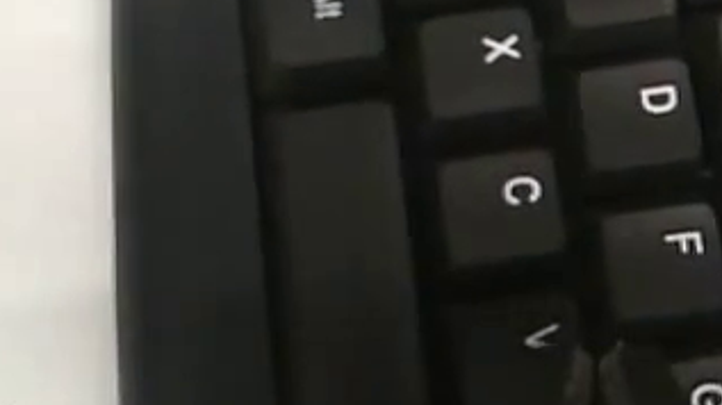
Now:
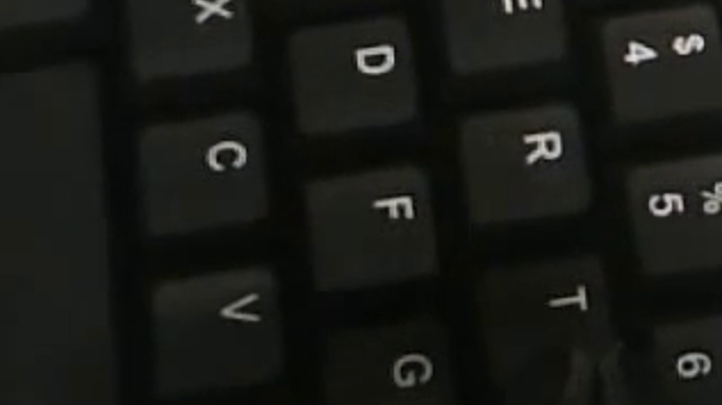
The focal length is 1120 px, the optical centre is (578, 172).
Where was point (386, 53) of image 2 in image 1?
[668, 92]
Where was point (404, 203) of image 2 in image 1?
[693, 238]
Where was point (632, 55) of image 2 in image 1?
out of view
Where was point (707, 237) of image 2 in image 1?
out of view
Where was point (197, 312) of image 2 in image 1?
[501, 343]
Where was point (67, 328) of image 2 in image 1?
[376, 358]
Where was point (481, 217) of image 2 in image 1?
out of view
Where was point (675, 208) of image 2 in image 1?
out of view
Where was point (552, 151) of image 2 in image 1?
out of view
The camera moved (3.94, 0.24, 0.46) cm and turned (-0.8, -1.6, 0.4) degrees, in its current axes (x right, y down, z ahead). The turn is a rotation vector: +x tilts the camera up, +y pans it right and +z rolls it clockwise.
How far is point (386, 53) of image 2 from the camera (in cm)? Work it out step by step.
In image 1: (668, 92)
Lens distortion: small
With the camera's turn undone = (668, 92) rotated by (0.8, 1.6, -0.4) degrees = (699, 75)
Shift in x = 699 - 386 = 313 px
Pixels from centre = 699 - 578 = 121 px
Depth = (focal length · move right - pixels from centre · move ahead) / shift = (1120 · 3.94 - 121 · 0.46) / 313 = (4412.8 - 55.66) / 313 = 4357.14 / 313 = 13.9 cm
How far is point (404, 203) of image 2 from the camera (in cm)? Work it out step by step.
In image 1: (693, 238)
Lens distortion: small
With the camera's turn undone = (693, 238) rotated by (0.8, 1.6, -0.4) degrees = (725, 222)
Shift in x = 725 - 404 = 321 px
Pixels from centre = 725 - 578 = 147 px
Depth = (focal length · move right - pixels from centre · move ahead) / shift = (1120 · 3.94 - 147 · 0.46) / 321 = (4412.8 - 67.62) / 321 = 4345.18 / 321 = 13.5 cm
